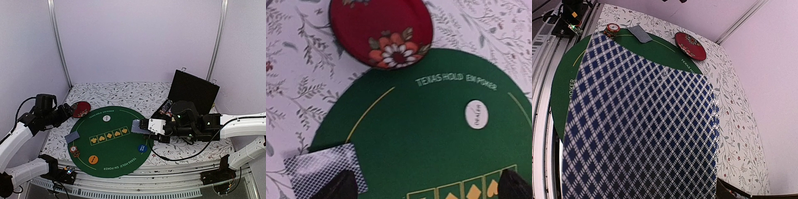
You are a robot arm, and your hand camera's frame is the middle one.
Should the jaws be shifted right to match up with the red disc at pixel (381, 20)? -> No
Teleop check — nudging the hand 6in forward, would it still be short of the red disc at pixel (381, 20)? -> Yes
